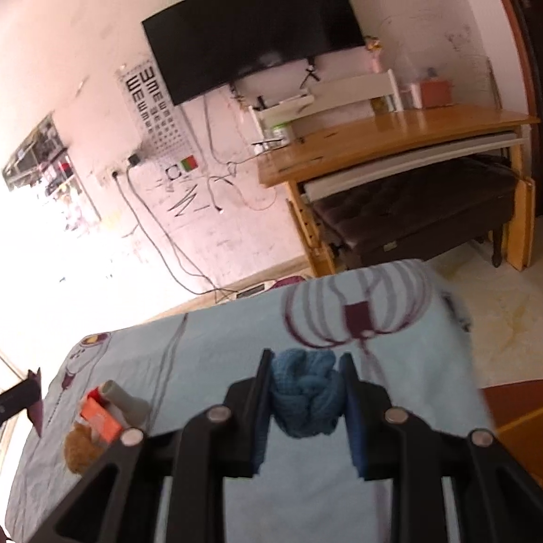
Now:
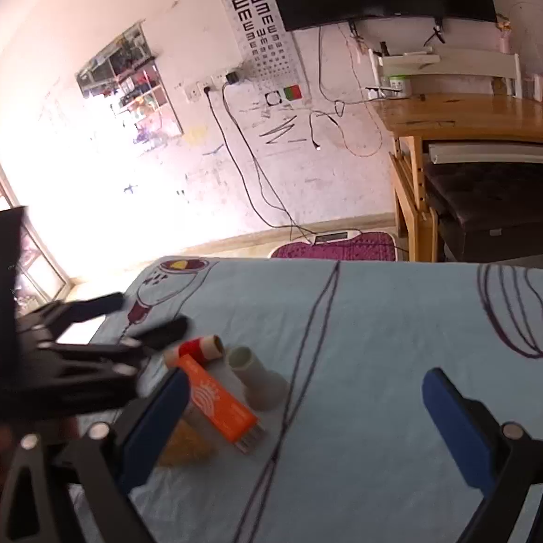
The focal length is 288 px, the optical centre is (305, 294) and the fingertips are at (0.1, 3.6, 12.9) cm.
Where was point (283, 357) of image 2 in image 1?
[148, 388]
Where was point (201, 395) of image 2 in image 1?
[96, 420]
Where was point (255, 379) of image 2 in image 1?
[124, 404]
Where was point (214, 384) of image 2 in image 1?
[105, 413]
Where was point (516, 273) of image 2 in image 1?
[322, 281]
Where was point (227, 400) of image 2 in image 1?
[109, 419]
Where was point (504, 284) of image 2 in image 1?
[308, 294]
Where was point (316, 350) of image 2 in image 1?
[166, 378]
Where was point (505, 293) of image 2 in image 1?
[307, 301]
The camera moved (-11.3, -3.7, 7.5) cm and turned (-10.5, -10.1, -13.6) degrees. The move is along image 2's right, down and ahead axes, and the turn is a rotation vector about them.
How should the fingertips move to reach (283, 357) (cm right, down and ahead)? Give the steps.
In image 1: (148, 388)
Lens distortion: too large to triangulate
Estimated depth: about 22.1 cm
Right of the camera = (x - centre x) * depth / focal length = (283 - 305) * 22.1 / 288 = -1.7 cm
Down from the camera = (y - centre y) * depth / focal length = (357 - 294) * 22.1 / 288 = 4.8 cm
From the fingertips = (right, down, depth) - fingertips = (-1.7, 4.8, 22.1) - (0.1, 3.6, 12.9) = (-1.8, 1.2, 9.2) cm
Is that point where the fingertips would close? no
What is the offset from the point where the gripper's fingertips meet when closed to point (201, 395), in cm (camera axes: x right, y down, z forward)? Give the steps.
In image 1: (96, 420)
Lens distortion: too large to triangulate
Estimated depth: about 18.6 cm
Right of the camera: about -7.4 cm
Down from the camera: about 7.2 cm
From the fingertips = (right, down, depth) - fingertips = (-7.4, 7.2, 18.6) - (0.1, 3.6, 12.9) = (-7.5, 3.6, 5.7) cm
Is that point where the fingertips would close? no
